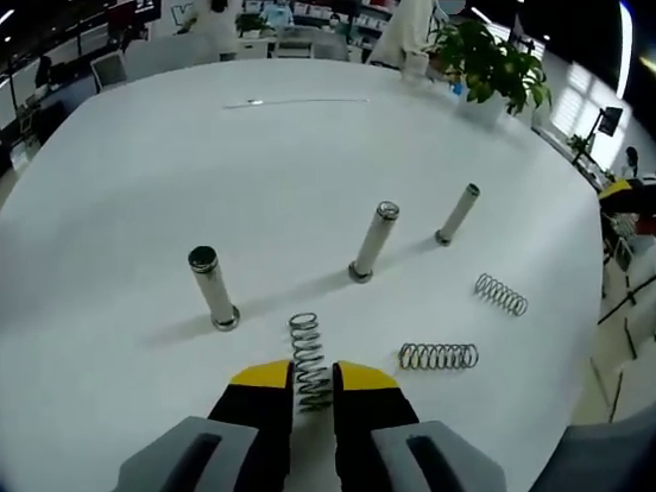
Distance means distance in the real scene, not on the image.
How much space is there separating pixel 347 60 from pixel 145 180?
250.3 cm

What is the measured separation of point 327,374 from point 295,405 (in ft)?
0.079

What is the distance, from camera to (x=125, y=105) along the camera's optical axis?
14.49 inches

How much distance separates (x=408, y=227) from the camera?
21.0 centimetres

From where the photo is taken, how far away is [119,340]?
105mm

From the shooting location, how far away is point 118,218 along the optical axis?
16.4cm

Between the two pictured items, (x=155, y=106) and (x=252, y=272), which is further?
(x=155, y=106)

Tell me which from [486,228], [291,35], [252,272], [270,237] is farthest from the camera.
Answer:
[291,35]

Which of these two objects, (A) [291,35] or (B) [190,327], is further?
(A) [291,35]

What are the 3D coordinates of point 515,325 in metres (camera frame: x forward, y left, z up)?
(0.159, -0.156, -0.064)

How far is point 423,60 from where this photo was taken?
670 mm

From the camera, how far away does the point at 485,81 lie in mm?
481

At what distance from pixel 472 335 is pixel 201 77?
0.777 m

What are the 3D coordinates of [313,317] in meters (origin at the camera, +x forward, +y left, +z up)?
(0.143, 0.009, -0.042)

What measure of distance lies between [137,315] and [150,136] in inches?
10.95

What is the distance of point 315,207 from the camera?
20.7 cm

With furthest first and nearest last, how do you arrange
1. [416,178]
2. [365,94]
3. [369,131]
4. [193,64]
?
[193,64], [365,94], [369,131], [416,178]

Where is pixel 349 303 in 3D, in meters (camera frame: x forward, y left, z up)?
(0.153, -0.014, -0.036)

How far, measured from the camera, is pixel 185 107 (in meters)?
0.340

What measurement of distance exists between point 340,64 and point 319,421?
1095 millimetres

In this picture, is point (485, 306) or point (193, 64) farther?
point (193, 64)

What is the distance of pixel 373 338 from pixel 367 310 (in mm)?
18

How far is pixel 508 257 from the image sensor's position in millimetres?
211
